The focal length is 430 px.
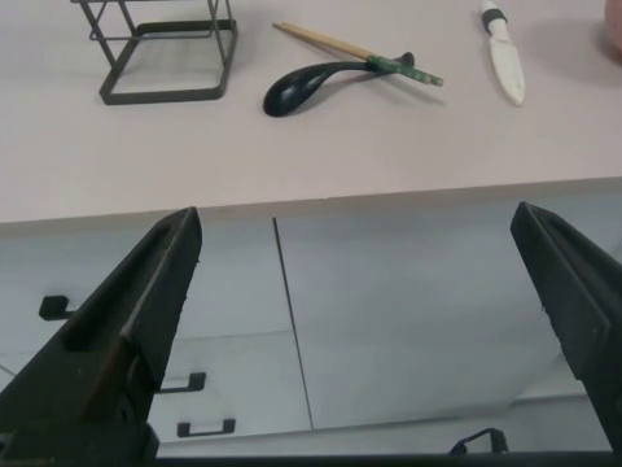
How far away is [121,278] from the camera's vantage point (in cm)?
9.3

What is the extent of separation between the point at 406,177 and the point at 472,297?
0.22m

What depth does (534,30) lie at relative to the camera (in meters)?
0.48

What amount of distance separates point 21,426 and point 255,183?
0.25 metres

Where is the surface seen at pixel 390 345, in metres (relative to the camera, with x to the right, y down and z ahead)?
(0.103, 0.146, 0.542)

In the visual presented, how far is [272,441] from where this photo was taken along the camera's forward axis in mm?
908

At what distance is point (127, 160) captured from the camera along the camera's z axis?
0.33m

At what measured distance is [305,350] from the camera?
537mm

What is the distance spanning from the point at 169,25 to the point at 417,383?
610 mm

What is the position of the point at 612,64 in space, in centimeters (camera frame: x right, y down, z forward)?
(31.4, -17.7, 42.7)

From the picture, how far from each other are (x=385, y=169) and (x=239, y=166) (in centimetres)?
11.0

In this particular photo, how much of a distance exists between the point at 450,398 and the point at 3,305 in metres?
0.69

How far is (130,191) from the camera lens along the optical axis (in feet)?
1.02

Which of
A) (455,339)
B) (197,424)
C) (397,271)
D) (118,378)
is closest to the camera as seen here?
(118,378)

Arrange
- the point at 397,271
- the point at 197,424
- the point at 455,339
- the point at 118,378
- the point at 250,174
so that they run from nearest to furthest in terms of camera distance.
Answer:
the point at 118,378 < the point at 250,174 < the point at 397,271 < the point at 455,339 < the point at 197,424

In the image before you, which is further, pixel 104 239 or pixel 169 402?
pixel 169 402

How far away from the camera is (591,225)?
37.8cm

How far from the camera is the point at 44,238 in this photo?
0.33 m

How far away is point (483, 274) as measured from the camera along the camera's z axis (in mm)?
425

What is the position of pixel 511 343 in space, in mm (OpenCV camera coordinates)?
(279, 153, 576)

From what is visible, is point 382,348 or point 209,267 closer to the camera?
point 209,267

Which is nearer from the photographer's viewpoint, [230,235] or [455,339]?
[230,235]

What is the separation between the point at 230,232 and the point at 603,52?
44.2 cm
